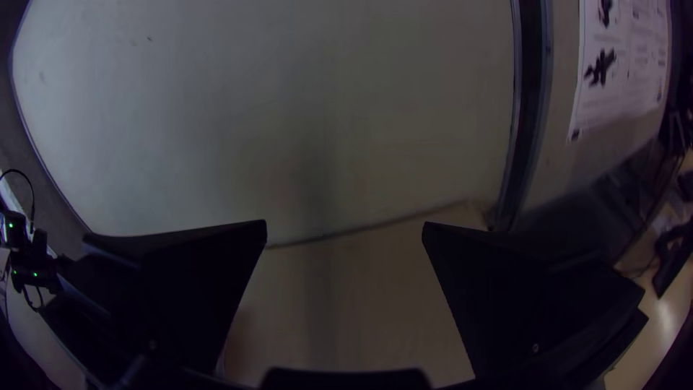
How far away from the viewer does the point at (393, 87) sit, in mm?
About 410 mm.
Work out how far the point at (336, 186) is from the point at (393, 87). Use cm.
About 23.5 cm.
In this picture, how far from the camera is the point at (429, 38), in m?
About 0.361 m.
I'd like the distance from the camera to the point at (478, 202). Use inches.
About 23.1 in.
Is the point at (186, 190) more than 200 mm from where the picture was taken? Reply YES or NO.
YES.
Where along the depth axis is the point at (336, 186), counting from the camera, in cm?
About 52.3 cm.
